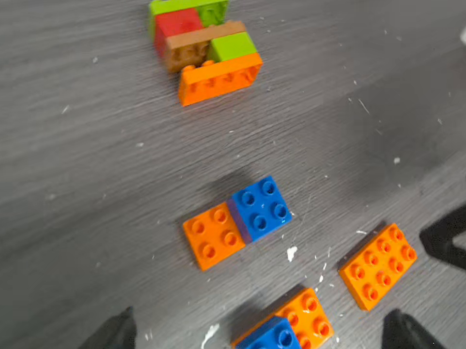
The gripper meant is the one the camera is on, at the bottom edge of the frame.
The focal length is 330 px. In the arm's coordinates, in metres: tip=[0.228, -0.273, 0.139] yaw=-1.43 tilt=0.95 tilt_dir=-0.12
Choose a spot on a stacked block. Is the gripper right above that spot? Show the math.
Stacked block: at (205, 45)
Where the gripper would land: (187, 325)
Gap right in the picture ≈ -0.005 m (measured in the arm's xy plane; from this camera angle, the point appears right of the landing spot)
Gap up in the picture ≈ 0.183 m
Picture right, in the arm's axes = (cos(yaw), sin(yaw)) = (cos(-1.43), sin(-1.43)) = (0.140, -0.990)
Picture up, in the arm's axes = (-sin(yaw), cos(yaw)) = (0.990, 0.140)
Move = gap right × picture right + gap up × picture up = -0.005 × (0.140, -0.990) + 0.183 × (0.990, 0.140) = (0.180, 0.031) m
Target = tip + move = (0.228, -0.273) + (0.180, 0.031) = (0.408, -0.242) m
Distance to move = √(0.180² + 0.031²) = 0.183 m
Lined up (within 0.02 m)? 0.183 ≥ 0.02, so no
